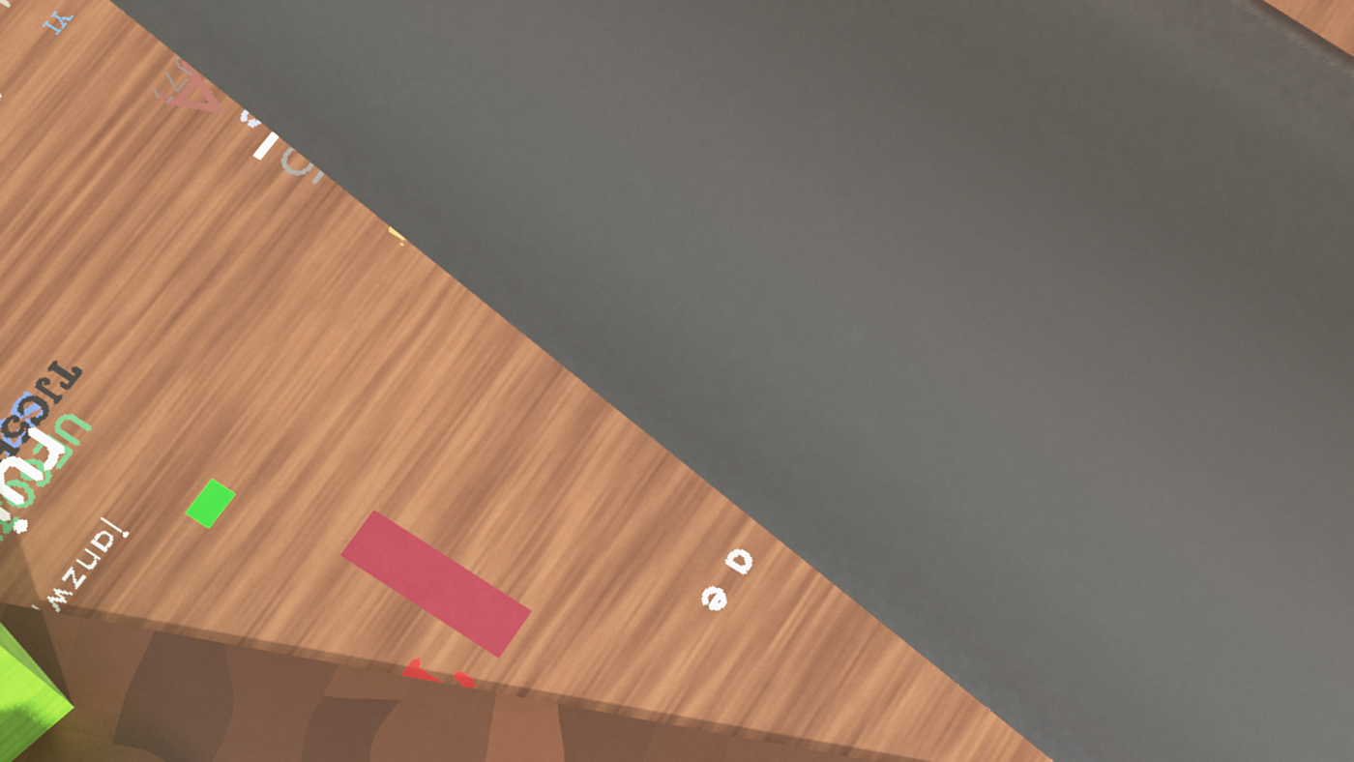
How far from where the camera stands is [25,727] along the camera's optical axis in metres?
0.493

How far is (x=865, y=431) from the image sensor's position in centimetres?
19.3

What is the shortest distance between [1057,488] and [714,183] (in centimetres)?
4.2

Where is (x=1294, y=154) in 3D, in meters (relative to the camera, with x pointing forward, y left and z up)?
(0.184, -0.053, 0.019)

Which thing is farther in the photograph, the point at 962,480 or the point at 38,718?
the point at 38,718

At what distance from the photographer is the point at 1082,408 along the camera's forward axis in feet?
0.595

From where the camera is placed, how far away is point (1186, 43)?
0.632ft

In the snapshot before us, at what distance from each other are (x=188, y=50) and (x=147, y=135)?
1.099 ft

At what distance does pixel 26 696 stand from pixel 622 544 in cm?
14.1

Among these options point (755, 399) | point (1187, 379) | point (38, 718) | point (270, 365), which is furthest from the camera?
point (270, 365)

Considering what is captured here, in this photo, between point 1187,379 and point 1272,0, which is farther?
point 1272,0

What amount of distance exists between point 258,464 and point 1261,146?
1.242 feet

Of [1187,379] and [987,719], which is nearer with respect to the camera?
[1187,379]

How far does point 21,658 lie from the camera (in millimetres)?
482

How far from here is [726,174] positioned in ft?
0.640

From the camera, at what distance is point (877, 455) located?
19.3 cm

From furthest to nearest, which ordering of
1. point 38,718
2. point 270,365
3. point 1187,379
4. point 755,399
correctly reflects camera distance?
point 270,365 > point 38,718 > point 755,399 > point 1187,379

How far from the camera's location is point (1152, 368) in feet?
0.588

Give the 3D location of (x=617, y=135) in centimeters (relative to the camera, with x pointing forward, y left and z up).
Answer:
(20.0, 0.6, 2.3)

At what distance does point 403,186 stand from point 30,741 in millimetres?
321

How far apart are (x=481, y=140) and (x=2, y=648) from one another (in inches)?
11.28

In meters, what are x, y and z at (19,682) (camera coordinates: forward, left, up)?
(0.474, 0.144, -0.066)

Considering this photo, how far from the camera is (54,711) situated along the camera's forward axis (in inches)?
19.63
